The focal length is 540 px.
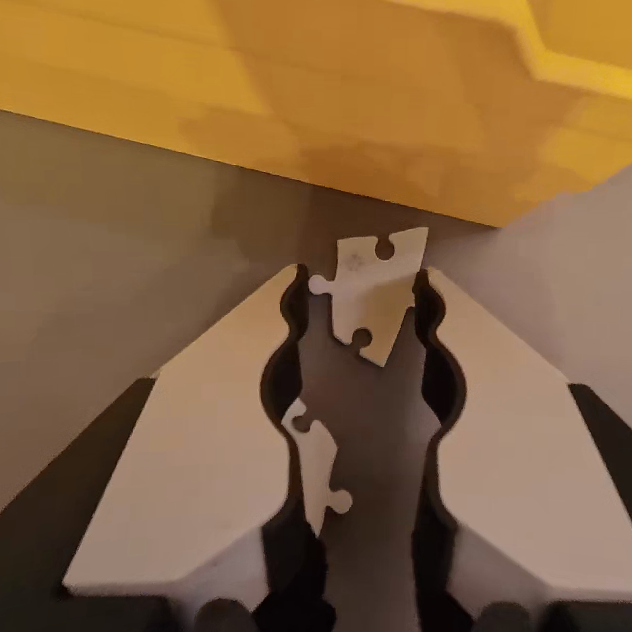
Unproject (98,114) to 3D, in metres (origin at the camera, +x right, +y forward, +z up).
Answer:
(-0.052, 0.140, 0.050)

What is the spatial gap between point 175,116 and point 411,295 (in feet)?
0.25

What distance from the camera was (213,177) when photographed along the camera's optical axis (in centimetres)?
16.2

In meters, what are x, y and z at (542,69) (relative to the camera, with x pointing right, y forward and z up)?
(0.027, 0.062, 0.029)

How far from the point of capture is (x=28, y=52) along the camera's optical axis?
106 millimetres

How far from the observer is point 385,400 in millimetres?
151

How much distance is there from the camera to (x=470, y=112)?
0.08 metres

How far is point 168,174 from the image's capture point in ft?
0.53

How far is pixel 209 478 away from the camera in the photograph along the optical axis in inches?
3.03

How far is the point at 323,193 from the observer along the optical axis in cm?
15.9

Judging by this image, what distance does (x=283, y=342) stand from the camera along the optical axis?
4.06 inches

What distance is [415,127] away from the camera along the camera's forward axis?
0.301ft

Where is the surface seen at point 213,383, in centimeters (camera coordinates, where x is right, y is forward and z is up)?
(-1.7, 9.4, -1.1)
